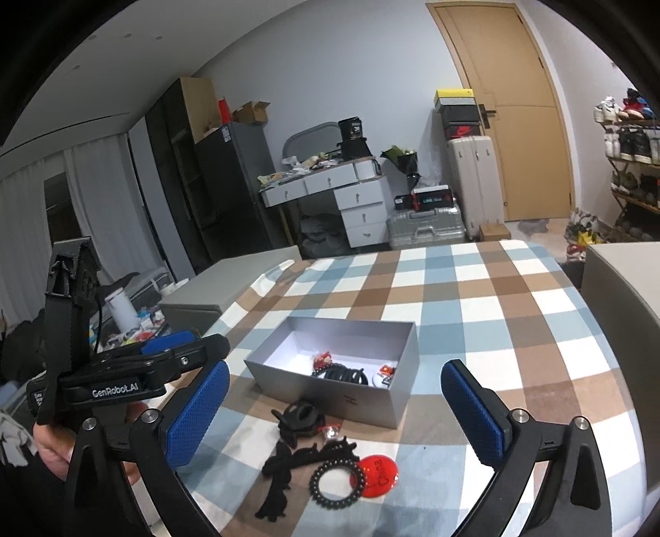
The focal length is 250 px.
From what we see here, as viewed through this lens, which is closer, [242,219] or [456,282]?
[456,282]

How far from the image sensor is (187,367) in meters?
0.14

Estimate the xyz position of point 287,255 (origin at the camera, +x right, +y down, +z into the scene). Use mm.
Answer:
(-147, -95, 759)

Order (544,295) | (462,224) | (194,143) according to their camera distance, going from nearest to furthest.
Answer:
(544,295) → (462,224) → (194,143)

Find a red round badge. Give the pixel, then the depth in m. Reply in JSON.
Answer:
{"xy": [378, 473], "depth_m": 0.172}

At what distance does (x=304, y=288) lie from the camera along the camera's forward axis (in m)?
0.59

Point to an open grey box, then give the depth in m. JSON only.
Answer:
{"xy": [351, 403], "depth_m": 0.223}

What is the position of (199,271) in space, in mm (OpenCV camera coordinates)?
(-1638, -189, 2732)

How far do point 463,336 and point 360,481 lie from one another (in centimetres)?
22.2

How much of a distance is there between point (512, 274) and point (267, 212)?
2.02 metres

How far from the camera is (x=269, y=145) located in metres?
2.15

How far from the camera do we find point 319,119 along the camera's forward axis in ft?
6.20

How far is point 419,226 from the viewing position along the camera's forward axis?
1.43 meters

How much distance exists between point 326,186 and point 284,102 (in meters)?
1.09

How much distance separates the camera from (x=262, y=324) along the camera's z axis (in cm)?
49.2

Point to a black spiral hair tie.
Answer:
[336, 483]

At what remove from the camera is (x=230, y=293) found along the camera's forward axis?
1.887 ft

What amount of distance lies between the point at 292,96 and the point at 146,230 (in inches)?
97.64

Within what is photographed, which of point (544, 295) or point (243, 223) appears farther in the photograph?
point (243, 223)

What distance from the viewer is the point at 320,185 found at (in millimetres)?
1735
